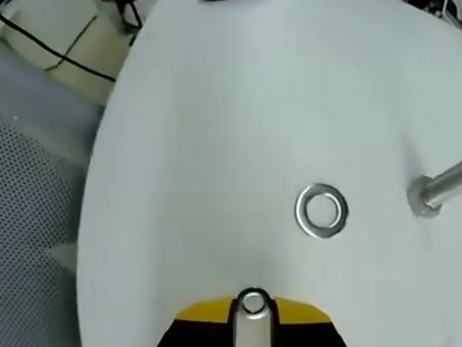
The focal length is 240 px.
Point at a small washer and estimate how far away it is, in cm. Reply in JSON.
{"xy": [318, 189], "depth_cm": 14.6}
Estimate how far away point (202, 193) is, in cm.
14.8
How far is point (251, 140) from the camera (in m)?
0.158
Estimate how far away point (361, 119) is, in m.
0.162
